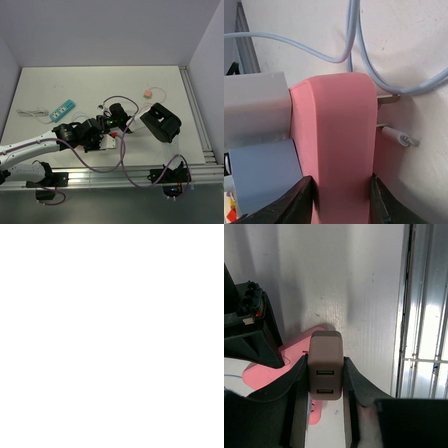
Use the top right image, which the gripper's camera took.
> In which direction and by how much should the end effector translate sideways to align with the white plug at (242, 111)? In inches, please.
2.3 inches to the left, roughly.
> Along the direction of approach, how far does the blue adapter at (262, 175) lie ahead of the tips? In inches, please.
About 0.6 inches.
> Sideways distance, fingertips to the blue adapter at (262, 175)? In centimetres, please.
5.2 centimetres to the left, roughly.
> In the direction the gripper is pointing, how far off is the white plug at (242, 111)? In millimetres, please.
35 millimetres or so.
